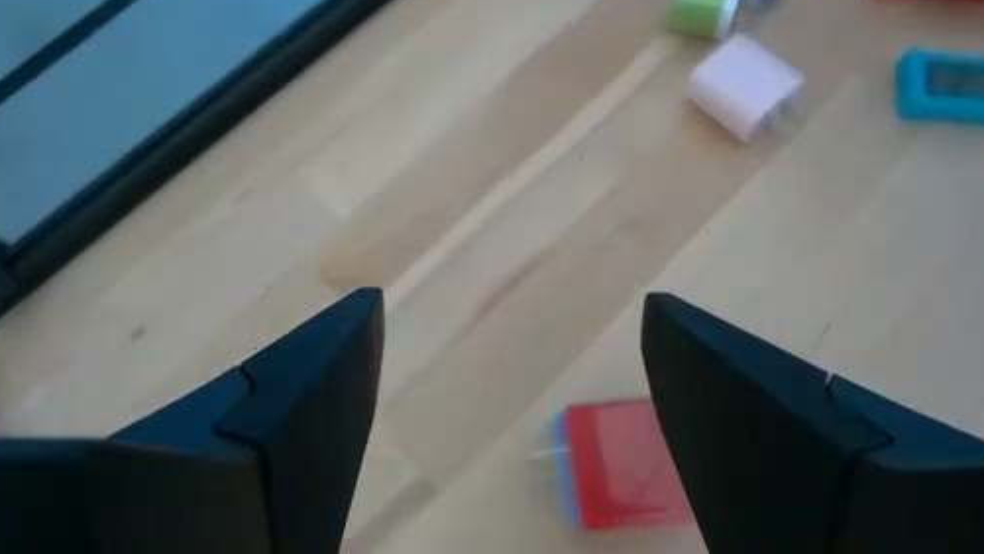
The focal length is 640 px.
the red block near x=623, y=460 lateral displacement from the jaws: 5.5 centimeters to the right
the red block near x=623, y=460 ahead of fingertips along the gripper's pointing direction: 9.6 centimeters
the red block near x=623, y=460 vertical displacement from gripper boresight, wrist camera: 11.7 centimeters down
